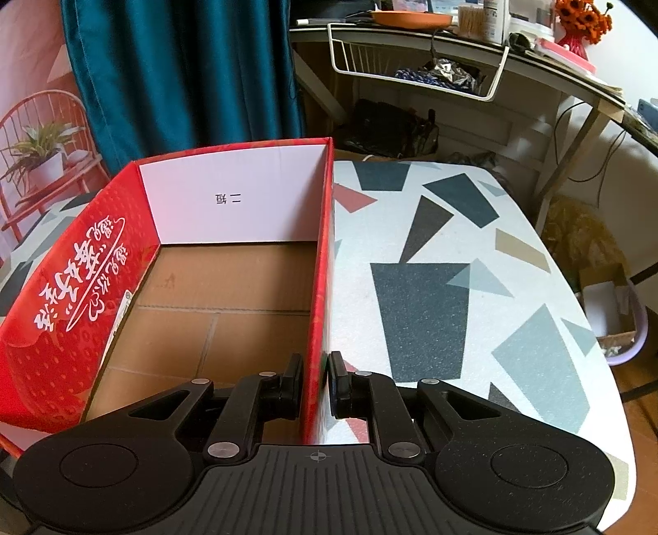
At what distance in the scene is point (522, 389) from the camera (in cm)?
22.0

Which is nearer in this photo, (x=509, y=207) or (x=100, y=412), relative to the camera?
(x=100, y=412)

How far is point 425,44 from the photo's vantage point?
397 mm

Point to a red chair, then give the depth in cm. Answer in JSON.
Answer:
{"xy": [63, 183], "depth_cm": 75.0}

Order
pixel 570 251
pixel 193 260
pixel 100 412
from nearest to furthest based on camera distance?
pixel 100 412 < pixel 193 260 < pixel 570 251

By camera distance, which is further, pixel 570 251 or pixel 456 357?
pixel 570 251

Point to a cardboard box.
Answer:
(608, 304)

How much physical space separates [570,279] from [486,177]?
0.473 meters

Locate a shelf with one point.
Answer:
[547, 74]

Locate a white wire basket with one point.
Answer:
(415, 61)

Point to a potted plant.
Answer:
(41, 156)

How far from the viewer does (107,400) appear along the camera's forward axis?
0.721 ft

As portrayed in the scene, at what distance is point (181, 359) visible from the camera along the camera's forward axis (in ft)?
0.834

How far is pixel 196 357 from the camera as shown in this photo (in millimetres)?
256

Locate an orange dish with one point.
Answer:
(411, 17)

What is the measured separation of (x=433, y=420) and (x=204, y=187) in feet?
1.023

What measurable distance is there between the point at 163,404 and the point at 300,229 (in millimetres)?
278

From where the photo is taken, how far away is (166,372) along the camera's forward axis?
245 mm

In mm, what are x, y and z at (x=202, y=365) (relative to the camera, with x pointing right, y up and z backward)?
(-101, -68, -252)

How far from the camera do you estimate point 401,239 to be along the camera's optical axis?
0.360 meters

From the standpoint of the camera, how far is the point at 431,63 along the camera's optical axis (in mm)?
470

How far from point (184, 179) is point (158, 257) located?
0.108 meters

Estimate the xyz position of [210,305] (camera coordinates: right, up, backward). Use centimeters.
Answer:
(-10.7, -1.7, -29.6)
